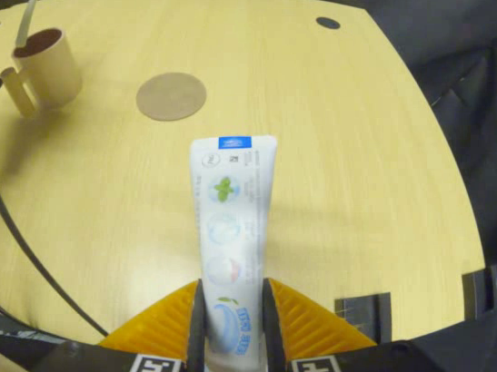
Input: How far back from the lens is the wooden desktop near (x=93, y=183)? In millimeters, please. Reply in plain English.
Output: The wooden desktop near (x=93, y=183) sits 292 millimeters from the camera.
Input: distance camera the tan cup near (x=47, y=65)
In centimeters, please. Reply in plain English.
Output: The tan cup near (x=47, y=65) sits 28 centimeters from the camera.
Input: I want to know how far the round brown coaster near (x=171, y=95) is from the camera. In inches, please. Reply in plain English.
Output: Along the camera's viewing axis, the round brown coaster near (x=171, y=95) is 15 inches out.
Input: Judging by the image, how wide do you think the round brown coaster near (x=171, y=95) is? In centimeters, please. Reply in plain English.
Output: The physical width of the round brown coaster near (x=171, y=95) comes out to 9 centimeters.
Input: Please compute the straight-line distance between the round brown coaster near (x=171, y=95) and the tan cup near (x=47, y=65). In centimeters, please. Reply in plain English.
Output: A string stretched from the round brown coaster near (x=171, y=95) to the tan cup near (x=47, y=65) would measure 17 centimeters.
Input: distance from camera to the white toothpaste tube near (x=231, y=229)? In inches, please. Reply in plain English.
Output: The white toothpaste tube near (x=231, y=229) appears at a camera distance of 5 inches.
